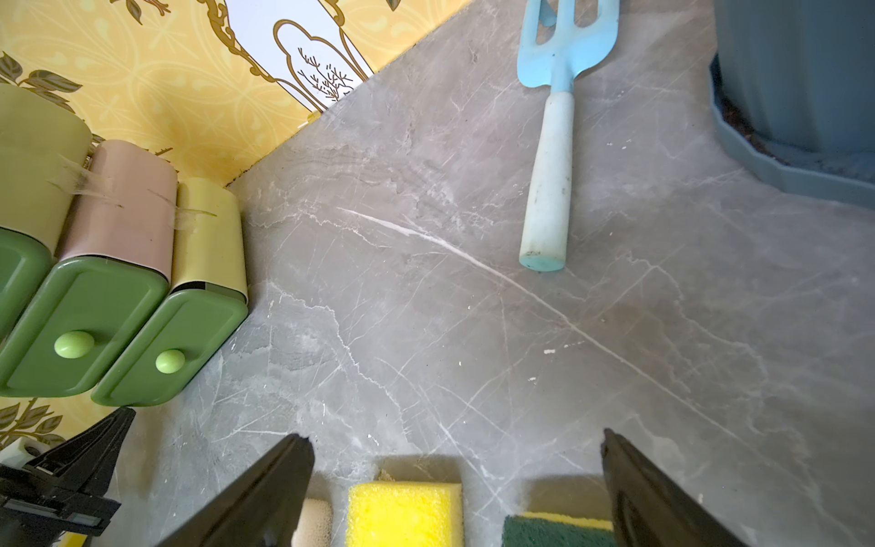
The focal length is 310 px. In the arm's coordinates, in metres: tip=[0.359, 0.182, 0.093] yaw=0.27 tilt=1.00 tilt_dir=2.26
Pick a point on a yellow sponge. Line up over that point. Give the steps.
Yellow sponge: at (404, 513)
Spot straight below the gripper: (538, 440)
Gap right in the image ~ -0.073 m
Gap up in the image ~ -0.037 m
Image right, in the arm's axes = (cos(yaw), sin(yaw)) = (cos(0.27), sin(0.27)) = (0.964, 0.267)
Image up, in the arm's axes = (-sin(yaw), cos(yaw)) = (-0.267, 0.964)
Move = gap right * image right + gap up * image up = -0.073 * (0.964, 0.267) + (-0.037) * (-0.267, 0.964) = (-0.060, -0.055) m
Goal = tip + move = (0.359, 0.182) + (-0.060, -0.055) = (0.299, 0.127) m
Length of the move = sqrt((-0.060)**2 + (-0.055)**2) = 0.081 m
Lined up already (within 0.02 m)? 0.081 >= 0.02, so no
